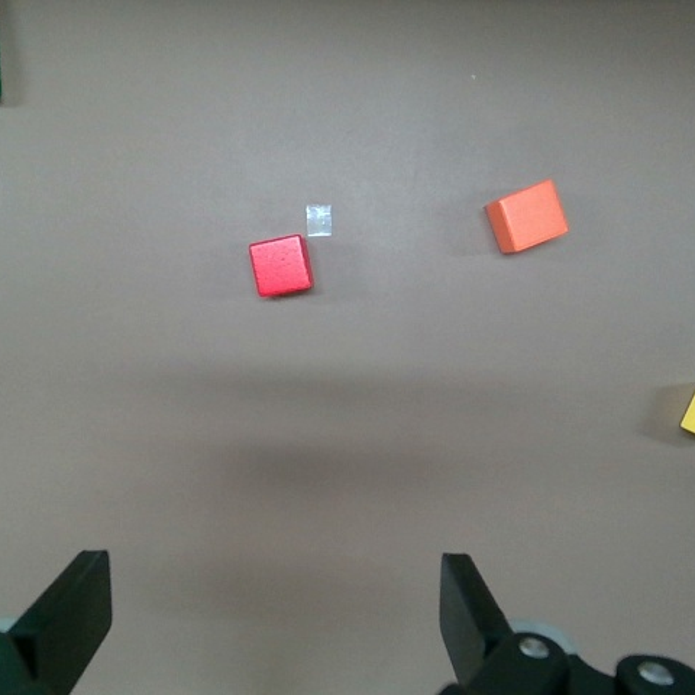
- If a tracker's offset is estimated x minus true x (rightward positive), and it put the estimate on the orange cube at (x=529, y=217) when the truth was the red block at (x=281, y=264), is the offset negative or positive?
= positive
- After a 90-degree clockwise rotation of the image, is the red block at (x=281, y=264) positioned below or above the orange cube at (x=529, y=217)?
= above
